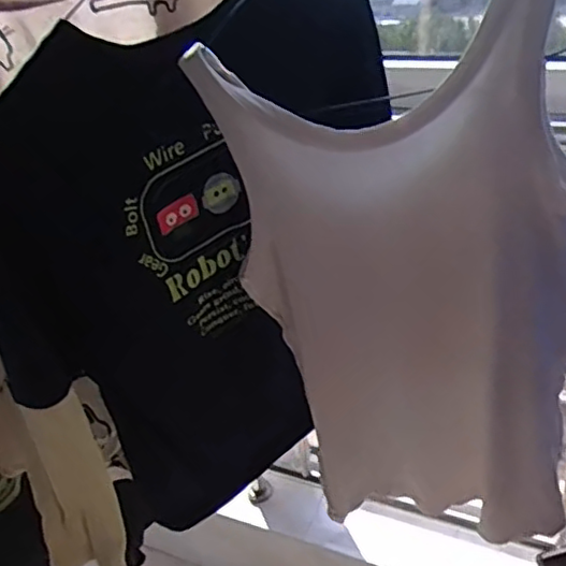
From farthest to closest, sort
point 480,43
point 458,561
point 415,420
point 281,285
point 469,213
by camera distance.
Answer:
point 458,561 → point 415,420 → point 281,285 → point 469,213 → point 480,43

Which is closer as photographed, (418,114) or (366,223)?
(418,114)

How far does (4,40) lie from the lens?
1.734ft

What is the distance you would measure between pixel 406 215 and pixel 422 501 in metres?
0.317

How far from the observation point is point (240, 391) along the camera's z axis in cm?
68.3

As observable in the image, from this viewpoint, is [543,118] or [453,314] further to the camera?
[453,314]

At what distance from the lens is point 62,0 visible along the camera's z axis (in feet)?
1.776

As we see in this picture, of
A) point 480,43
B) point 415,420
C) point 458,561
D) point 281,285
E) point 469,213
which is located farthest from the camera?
point 458,561

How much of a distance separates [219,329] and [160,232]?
0.126m

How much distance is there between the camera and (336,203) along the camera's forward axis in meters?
0.523

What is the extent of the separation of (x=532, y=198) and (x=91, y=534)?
1.461 feet

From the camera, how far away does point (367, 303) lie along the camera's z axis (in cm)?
58.9

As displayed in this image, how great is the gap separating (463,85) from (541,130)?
0.208 feet

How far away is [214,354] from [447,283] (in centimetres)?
22.9

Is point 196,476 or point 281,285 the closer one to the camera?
point 281,285

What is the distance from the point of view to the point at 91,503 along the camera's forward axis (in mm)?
557

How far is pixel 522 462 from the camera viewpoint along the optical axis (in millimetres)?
605

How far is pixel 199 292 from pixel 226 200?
0.088m

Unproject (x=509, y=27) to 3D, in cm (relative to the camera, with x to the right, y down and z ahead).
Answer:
(14.6, -16.5, 42.8)

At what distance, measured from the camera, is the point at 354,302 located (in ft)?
1.929

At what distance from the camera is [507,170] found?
481 mm

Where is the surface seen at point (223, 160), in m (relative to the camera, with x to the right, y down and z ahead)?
(-0.049, -0.103, 0.556)

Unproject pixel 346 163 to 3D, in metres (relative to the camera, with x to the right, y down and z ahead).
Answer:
(0.047, -0.088, 0.494)
